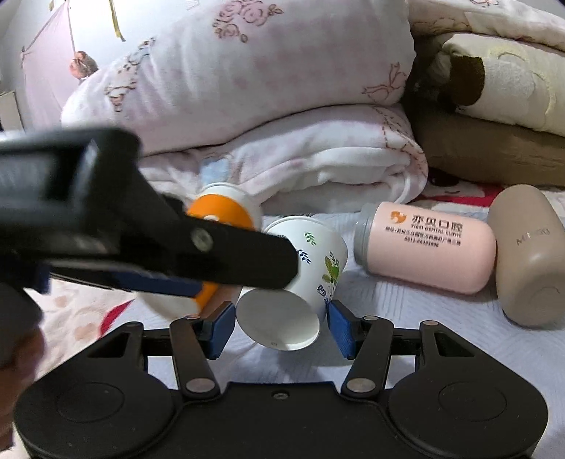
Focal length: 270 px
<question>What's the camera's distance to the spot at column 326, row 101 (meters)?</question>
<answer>about 0.301 m</answer>
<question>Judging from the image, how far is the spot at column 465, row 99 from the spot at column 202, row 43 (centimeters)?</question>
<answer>about 36.4 cm</answer>
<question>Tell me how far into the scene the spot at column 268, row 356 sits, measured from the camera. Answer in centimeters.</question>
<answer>about 17.8 cm</answer>
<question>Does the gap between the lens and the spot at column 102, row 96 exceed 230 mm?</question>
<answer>yes</answer>
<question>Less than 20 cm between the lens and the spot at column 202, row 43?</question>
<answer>no</answer>
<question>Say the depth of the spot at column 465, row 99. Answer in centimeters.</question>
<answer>about 29.9 cm</answer>
